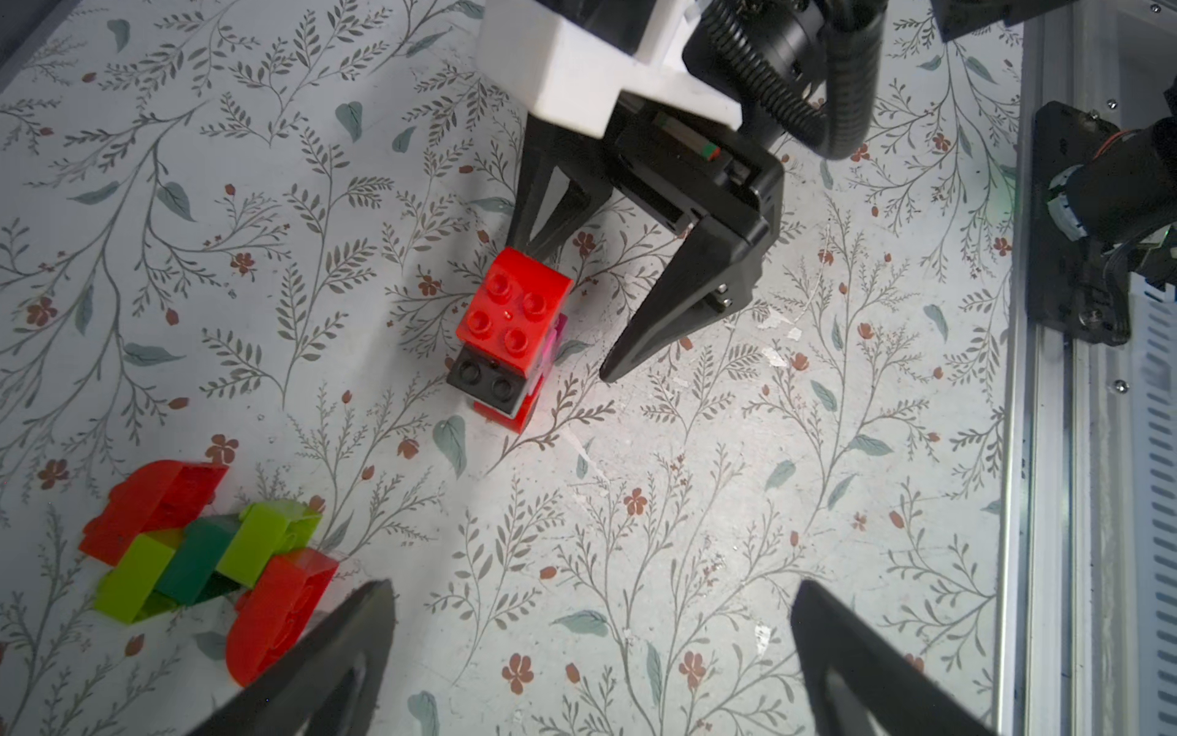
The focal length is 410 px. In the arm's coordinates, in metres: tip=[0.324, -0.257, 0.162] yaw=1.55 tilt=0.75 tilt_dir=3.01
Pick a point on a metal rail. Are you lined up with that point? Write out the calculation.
Metal rail: pixel (1051, 446)
Spot straight below the gripper: (562, 537)
Gap right in the picture: about 0.339 m
Gap up in the picture: about 0.049 m
Picture right, in the arm's axes = (cos(yaw), sin(yaw)) = (cos(1.55), sin(1.55)) = (0.021, 1.000)
Picture up, in the arm's axes = (-sin(yaw), cos(yaw)) = (-1.000, 0.021)
Move = gap right * picture right + gap up * picture up = 0.339 * (0.021, 1.000) + 0.049 * (-1.000, 0.021) = (-0.042, 0.340) m
Target = tip + move = (0.324, -0.257) + (-0.042, 0.340) = (0.282, 0.083) m
Distance to move = sqrt((-0.042)^2 + 0.340^2) = 0.343 m
Lined up (within 0.02 m)? 0.343 >= 0.02, so no
